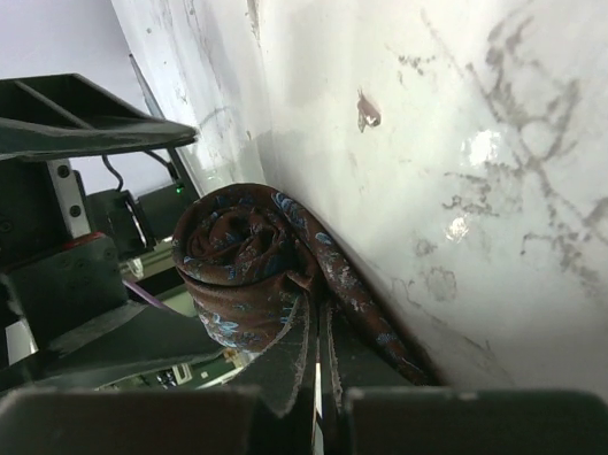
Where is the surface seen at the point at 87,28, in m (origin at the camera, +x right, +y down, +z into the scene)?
(-0.321, -0.297, 0.691)

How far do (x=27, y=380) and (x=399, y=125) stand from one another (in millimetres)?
191

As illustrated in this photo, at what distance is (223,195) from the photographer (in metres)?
0.170

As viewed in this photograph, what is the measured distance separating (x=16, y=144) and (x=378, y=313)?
13.4cm

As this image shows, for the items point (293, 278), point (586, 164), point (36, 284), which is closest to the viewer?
point (586, 164)

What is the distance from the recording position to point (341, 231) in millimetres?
123

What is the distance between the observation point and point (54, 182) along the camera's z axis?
21.7 cm

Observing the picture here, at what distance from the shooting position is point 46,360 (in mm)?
201

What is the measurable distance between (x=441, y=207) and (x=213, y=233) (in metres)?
0.101

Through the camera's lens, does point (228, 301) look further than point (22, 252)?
No

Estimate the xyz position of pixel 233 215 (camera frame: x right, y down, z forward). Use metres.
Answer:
(-0.025, -0.004, 0.161)

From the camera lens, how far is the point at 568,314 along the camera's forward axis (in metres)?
0.055

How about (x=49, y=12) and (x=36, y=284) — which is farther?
(x=49, y=12)

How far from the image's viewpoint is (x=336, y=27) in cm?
8.2

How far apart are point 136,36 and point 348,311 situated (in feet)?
1.540

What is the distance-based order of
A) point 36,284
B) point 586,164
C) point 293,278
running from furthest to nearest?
1. point 36,284
2. point 293,278
3. point 586,164

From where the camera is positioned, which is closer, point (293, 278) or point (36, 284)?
point (293, 278)

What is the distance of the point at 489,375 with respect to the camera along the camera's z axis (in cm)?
7.9

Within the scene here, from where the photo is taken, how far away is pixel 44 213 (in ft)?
0.728

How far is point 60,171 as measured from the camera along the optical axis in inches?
8.58

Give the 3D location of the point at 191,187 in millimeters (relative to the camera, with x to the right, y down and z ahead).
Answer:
(-141, -49, 575)

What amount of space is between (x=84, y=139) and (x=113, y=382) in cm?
10.5
